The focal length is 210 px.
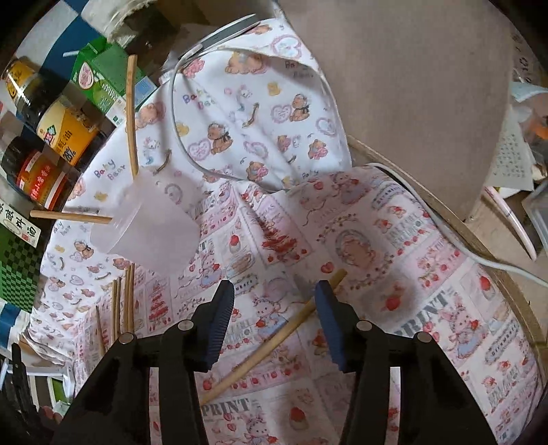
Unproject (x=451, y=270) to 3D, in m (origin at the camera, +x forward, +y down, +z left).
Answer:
(0.112, 0.030, -0.131)

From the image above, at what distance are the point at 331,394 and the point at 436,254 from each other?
4.90 inches

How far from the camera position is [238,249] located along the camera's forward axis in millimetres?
199

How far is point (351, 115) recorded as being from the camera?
190 mm

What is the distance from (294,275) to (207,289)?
0.088 meters

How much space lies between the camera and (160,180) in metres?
0.223

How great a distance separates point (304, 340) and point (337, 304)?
0.186 feet

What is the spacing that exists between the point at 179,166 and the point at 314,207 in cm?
16.1

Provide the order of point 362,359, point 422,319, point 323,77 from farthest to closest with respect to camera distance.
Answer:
point 323,77 > point 422,319 > point 362,359

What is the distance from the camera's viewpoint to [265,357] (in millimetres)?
137

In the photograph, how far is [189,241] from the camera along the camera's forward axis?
21.7cm

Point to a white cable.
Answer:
(445, 231)

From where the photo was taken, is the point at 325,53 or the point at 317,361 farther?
the point at 325,53

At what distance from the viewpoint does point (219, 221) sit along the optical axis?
233mm

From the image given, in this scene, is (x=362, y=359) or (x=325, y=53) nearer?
(x=362, y=359)

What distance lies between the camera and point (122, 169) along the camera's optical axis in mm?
186

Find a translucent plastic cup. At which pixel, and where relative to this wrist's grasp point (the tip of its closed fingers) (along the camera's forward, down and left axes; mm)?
[151,226], offset (41, -40, 114)

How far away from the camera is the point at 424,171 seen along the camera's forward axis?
142 mm

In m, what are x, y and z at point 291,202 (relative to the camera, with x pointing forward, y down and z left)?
(0.194, -0.026, -0.016)
